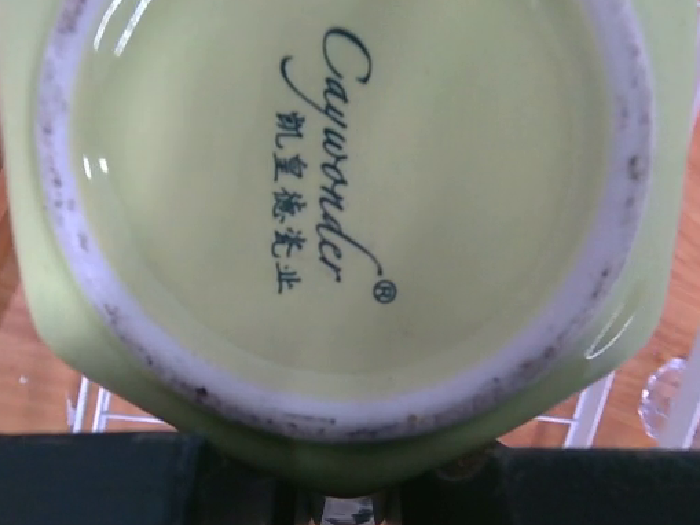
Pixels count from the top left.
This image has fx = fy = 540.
Is the gap between the camera and the spot at pixel (509, 193) smaller than 0.046 meters? no
Camera-to-spot at pixel (32, 403) range in m? Just the number. 0.254
What's the depth to the spot at pixel (537, 26) in m? Just the number. 0.063
How far does the camera sit from the spot at pixel (465, 101) in m? Just the number. 0.065
So how far away from us is the spot at pixel (343, 472) in this picture in m? Just the number. 0.064
